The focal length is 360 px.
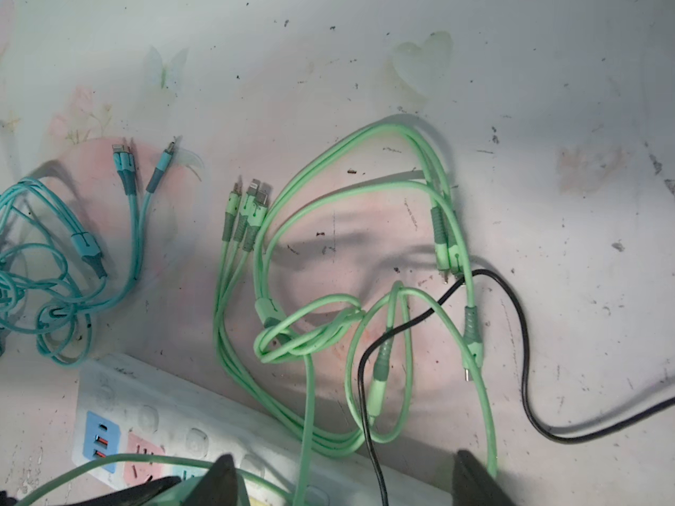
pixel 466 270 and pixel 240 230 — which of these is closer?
pixel 466 270

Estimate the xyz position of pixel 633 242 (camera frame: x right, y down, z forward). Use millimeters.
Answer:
(140, -5, 170)

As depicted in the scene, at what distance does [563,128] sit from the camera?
18.2 centimetres

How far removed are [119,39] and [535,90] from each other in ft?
1.027

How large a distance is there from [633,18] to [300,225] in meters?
0.196

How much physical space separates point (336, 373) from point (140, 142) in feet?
0.748

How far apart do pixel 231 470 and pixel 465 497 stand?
0.055m

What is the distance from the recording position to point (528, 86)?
0.189 meters

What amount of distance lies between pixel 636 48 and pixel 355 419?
22.9 cm

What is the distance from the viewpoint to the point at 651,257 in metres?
0.167

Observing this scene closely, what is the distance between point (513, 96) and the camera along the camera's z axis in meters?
0.191

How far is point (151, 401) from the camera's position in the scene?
0.243m

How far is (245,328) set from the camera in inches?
9.88

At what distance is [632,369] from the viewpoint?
16.8 centimetres

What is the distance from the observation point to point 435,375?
0.202 metres

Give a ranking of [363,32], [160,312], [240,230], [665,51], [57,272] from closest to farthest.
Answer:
[665,51] < [363,32] < [240,230] < [160,312] < [57,272]

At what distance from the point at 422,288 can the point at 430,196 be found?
49 millimetres

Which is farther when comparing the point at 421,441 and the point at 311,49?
the point at 311,49

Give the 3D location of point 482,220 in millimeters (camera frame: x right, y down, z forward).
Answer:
(78, -16, 195)

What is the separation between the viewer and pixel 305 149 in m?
0.236

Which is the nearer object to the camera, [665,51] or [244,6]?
[665,51]

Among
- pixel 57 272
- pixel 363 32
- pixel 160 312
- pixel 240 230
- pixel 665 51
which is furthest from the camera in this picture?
pixel 57 272

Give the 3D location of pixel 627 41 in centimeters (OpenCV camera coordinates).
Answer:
(13.8, -9.4, 17.4)
